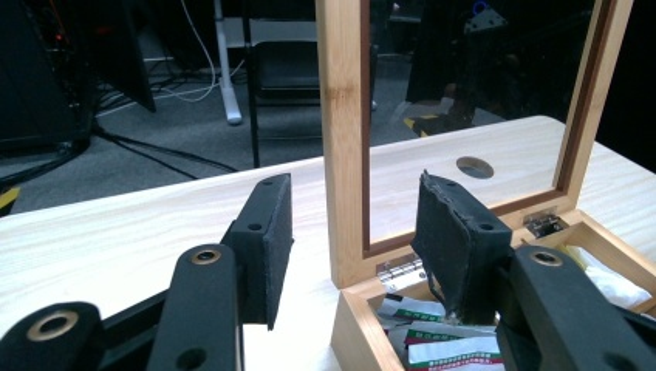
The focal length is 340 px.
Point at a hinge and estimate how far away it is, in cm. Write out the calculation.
Location: (401, 274)
Opposite edges: (396, 260), (407, 287)
Apparent size = sqrt((407 - 396)**2 + (287 - 260)**2) = 29 px
Actual size ~ 1.9 cm
Depth = focal length * actual size / apparent size = 340 * 1.9 / 29 = 22.3 cm
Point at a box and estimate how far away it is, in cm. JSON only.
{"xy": [526, 192], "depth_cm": 26.9}
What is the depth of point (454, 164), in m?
0.23
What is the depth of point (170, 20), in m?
1.76
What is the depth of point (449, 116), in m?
0.21
